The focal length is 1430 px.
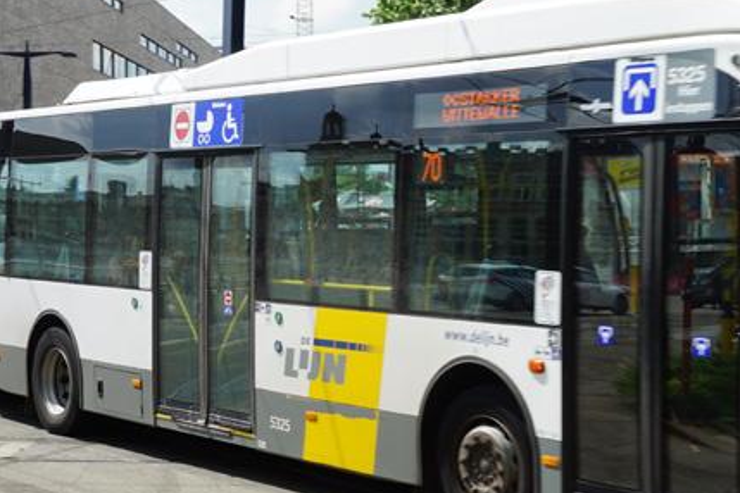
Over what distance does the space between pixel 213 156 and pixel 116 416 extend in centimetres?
259

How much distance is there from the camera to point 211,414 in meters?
11.0

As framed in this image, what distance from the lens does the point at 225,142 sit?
10948mm

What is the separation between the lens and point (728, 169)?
274 inches

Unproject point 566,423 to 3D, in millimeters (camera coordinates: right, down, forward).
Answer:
(1083, 975, 7849)

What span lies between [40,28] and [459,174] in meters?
67.8

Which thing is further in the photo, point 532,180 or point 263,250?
point 263,250

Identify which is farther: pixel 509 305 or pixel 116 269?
pixel 116 269

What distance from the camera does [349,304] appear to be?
958 cm

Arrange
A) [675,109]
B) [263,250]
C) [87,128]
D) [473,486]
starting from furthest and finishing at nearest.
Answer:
[87,128] > [263,250] > [473,486] > [675,109]

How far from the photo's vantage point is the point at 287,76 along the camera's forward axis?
10.4 m

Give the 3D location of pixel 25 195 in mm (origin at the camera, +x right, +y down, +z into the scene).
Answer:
(-3220, -481, 13821)

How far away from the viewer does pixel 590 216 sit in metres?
7.76

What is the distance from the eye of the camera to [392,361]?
9.16 metres

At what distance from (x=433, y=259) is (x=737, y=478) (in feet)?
8.74

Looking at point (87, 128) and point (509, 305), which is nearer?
point (509, 305)

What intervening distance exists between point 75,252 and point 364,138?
4.27 m

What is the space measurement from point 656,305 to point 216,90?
4978 millimetres

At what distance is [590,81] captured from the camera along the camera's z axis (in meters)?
7.88

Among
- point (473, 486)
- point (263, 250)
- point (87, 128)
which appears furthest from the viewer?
point (87, 128)

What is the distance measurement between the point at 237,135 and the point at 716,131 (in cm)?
467

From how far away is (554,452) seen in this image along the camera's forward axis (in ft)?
26.0

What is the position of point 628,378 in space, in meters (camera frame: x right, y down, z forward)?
(1.36, 0.70, 7.46)
